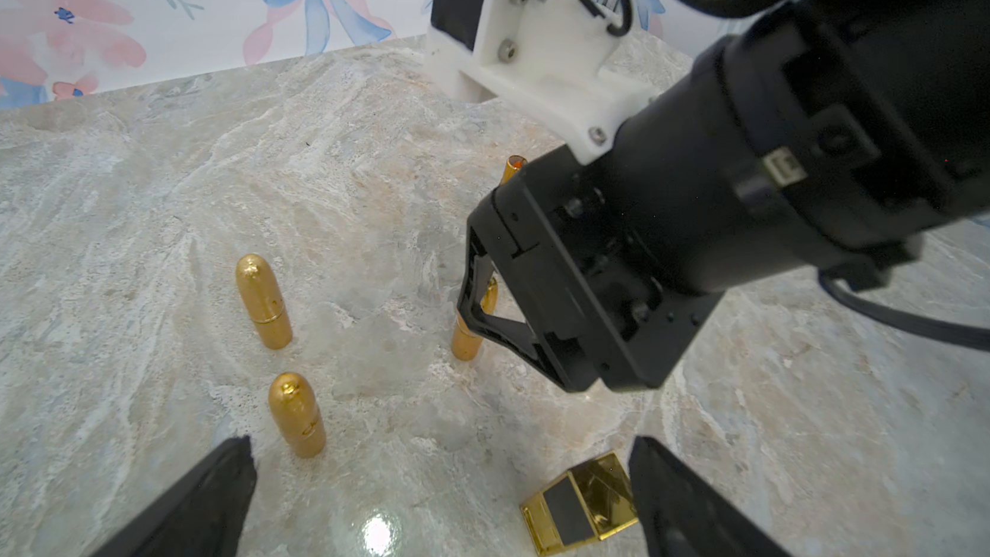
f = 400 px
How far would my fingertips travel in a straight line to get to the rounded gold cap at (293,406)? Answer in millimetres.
97 mm.
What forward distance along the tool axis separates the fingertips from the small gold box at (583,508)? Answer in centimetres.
2.6 cm.
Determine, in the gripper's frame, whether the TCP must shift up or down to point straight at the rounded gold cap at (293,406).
Down.
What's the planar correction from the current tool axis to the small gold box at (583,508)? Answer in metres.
Right 0.052 m; down 0.067 m.
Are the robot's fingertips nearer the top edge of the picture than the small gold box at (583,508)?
Yes.
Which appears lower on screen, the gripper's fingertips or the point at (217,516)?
The point at (217,516).
